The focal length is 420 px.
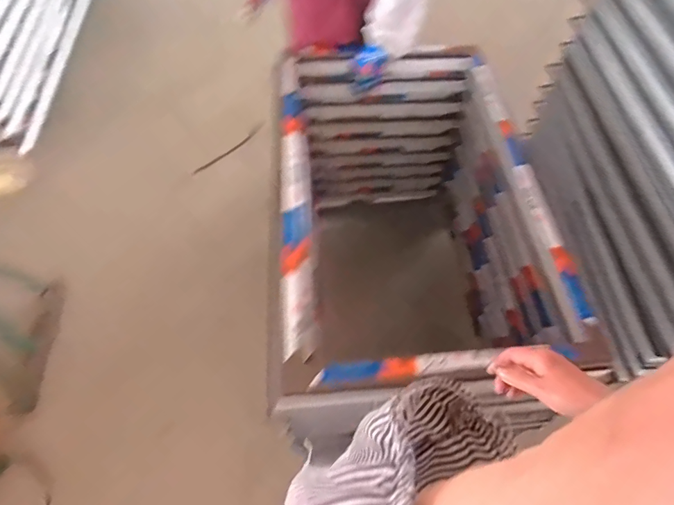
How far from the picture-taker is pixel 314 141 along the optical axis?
163.6 cm

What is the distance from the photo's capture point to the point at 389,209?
1868mm

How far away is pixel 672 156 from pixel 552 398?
0.717m

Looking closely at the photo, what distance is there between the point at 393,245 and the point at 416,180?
0.991 feet

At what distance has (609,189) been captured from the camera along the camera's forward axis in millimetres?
1124

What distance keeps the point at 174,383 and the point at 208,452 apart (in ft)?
0.932

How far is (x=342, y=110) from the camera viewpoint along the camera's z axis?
4.723ft

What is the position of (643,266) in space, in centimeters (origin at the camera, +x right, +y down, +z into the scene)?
(74.6, 3.5, 98.6)

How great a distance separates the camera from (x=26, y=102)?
2280mm

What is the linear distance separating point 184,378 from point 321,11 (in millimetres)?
1324

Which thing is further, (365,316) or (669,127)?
(365,316)

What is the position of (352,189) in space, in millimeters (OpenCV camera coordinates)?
(69, -270, 1824)

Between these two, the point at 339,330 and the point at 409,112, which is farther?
the point at 339,330

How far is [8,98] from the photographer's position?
7.061ft

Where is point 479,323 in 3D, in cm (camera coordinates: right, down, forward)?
(48.2, 24.0, 140.2)

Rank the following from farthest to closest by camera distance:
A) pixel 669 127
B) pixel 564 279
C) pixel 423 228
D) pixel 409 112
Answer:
pixel 423 228 → pixel 409 112 → pixel 669 127 → pixel 564 279

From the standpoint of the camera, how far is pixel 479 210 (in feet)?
4.428

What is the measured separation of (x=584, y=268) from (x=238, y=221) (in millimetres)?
1411

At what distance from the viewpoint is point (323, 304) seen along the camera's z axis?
1891 millimetres

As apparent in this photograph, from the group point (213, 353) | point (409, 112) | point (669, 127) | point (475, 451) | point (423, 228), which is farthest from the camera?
point (423, 228)

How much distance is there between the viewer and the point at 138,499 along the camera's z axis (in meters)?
1.355

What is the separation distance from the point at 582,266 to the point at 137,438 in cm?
155.8
